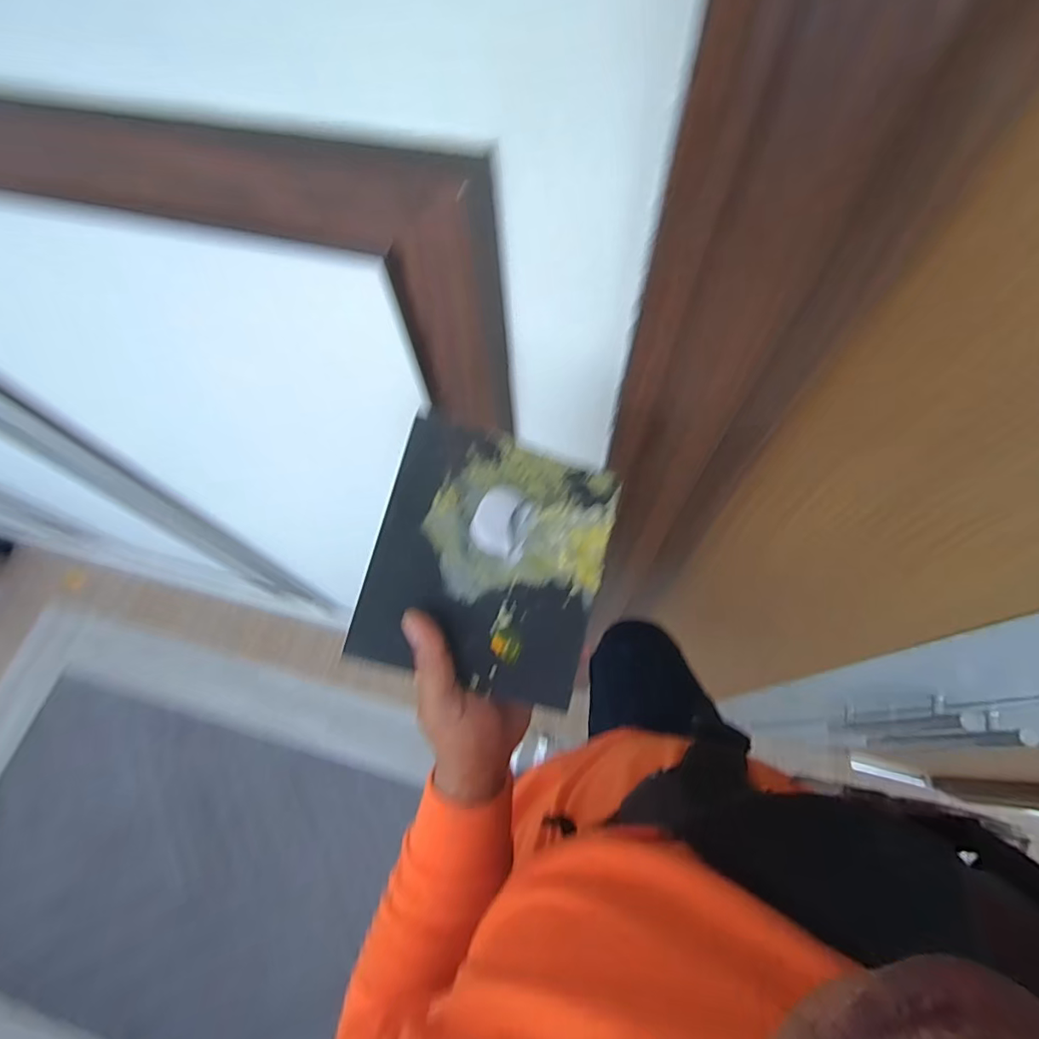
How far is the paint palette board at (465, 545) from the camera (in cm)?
36.2
